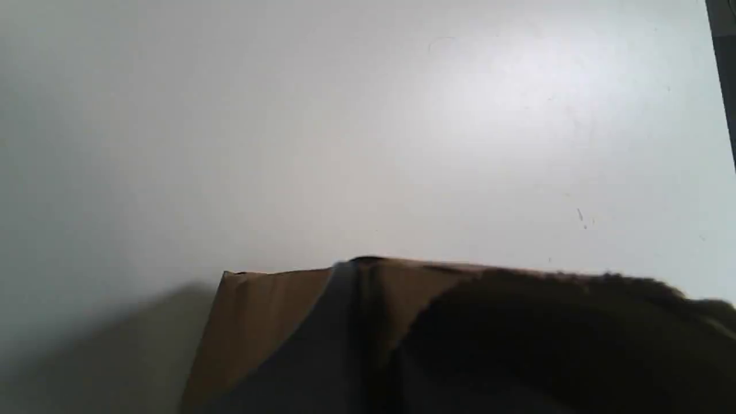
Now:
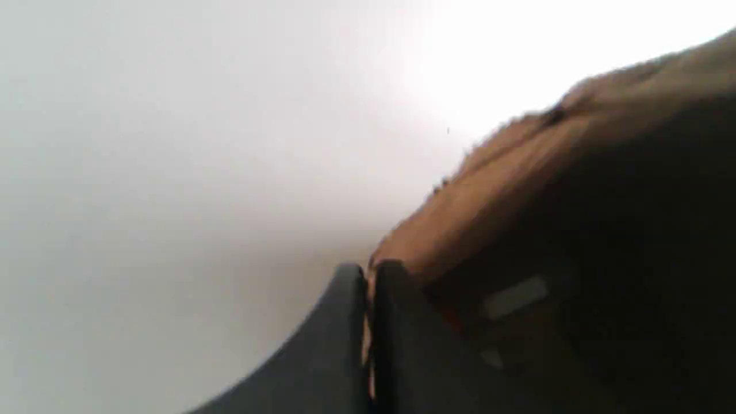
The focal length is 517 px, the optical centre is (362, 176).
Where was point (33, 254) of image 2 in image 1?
out of view
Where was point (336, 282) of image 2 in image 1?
on the gripper
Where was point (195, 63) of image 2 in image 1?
out of view
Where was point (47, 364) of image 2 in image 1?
out of view
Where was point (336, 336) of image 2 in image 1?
on the gripper
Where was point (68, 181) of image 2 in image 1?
out of view
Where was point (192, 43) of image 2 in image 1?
out of view
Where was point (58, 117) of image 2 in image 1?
out of view
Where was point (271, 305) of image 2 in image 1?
out of view
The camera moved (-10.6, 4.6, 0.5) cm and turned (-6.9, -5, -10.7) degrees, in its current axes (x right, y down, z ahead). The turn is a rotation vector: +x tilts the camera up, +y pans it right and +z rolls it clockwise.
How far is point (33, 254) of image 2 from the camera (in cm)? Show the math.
Same point in image 1: out of view, so can't triangulate
Depth by eye ≈ 26.8 cm
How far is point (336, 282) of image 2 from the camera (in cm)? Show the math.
Same point in image 1: it moves with the camera, so can't triangulate
Depth by eye ≈ 10.4 cm
